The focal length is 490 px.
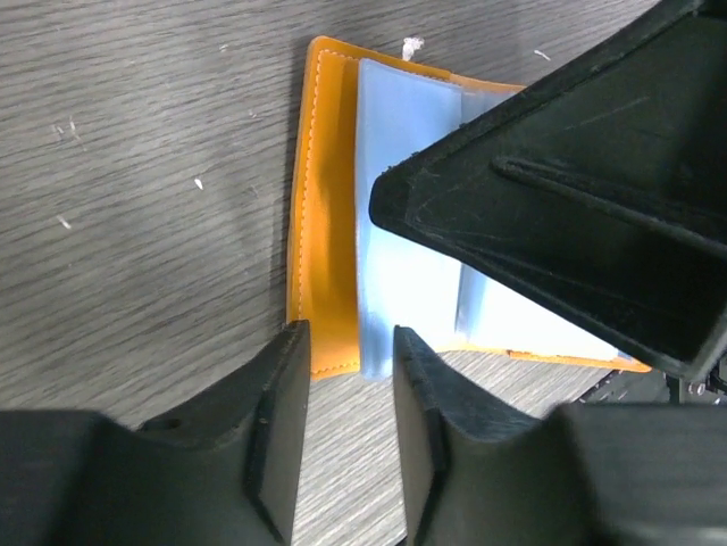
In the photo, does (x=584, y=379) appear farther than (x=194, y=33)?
Yes

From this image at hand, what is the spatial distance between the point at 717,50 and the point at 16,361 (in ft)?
0.533

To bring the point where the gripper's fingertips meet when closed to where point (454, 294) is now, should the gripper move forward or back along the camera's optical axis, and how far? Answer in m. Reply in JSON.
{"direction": "forward", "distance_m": 0.038}

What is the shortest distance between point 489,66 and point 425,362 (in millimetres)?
125

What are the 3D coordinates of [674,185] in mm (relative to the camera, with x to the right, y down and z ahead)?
(58, -16, 91)

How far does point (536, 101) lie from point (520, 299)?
0.346 ft

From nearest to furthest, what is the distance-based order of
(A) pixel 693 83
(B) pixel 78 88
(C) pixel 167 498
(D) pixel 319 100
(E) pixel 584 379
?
(C) pixel 167 498
(A) pixel 693 83
(B) pixel 78 88
(D) pixel 319 100
(E) pixel 584 379

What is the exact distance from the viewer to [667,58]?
0.278ft

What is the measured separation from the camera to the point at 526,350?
20.2 centimetres

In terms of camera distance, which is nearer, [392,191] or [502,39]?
[392,191]

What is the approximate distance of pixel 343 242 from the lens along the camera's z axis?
0.159m

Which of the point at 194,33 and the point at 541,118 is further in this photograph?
the point at 194,33

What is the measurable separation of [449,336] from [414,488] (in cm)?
10.3

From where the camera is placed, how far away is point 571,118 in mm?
96

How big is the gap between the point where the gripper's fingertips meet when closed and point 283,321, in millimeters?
24

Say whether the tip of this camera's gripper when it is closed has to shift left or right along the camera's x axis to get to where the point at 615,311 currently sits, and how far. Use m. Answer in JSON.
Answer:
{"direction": "right", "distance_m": 0.056}

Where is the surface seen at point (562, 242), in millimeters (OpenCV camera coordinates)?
(42, -6, 105)

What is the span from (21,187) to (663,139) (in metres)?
0.138

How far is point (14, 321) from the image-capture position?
0.120 metres

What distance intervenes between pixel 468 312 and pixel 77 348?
0.132 m

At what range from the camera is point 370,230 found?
0.517 feet

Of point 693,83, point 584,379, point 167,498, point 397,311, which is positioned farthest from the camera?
point 584,379

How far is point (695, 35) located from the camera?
0.082m

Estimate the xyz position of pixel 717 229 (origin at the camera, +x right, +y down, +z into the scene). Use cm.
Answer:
(6.2, -0.8, 8.6)

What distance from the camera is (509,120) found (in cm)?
10.1

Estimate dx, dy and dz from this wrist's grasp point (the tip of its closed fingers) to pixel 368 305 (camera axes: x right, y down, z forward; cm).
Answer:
(0.7, -0.8, 1.5)

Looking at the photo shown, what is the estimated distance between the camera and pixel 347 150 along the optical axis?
0.501 ft
